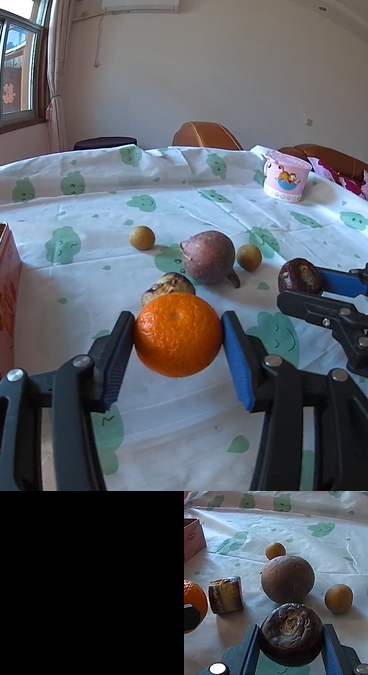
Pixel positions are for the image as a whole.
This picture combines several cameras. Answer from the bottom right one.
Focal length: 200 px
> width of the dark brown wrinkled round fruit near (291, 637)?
3.5cm
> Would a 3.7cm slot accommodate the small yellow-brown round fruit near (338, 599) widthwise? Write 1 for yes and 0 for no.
1
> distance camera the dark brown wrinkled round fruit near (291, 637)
10.5cm
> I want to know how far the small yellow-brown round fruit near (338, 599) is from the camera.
17.3cm
